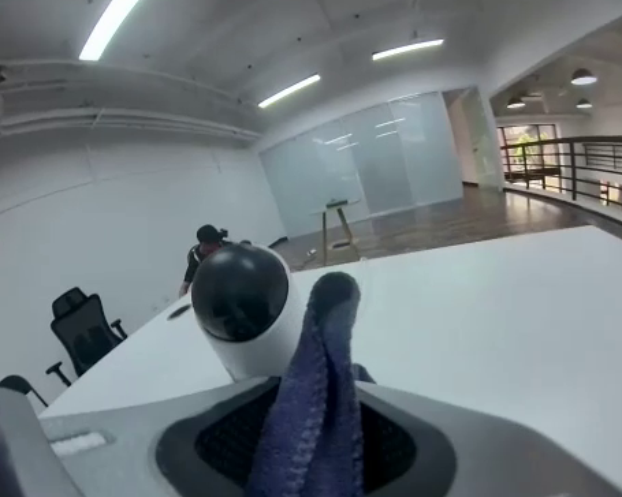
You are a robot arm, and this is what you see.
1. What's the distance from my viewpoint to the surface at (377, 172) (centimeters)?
406.4 centimeters.
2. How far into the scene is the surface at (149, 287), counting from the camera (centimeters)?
Somewhere near 216.7 centimeters.
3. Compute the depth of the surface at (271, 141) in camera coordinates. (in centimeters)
449.4 centimeters from the camera.
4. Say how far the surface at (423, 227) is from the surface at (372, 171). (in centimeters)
Just about 187.9 centimeters.
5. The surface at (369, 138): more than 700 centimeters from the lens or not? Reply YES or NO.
NO
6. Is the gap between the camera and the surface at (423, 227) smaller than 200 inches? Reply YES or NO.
YES
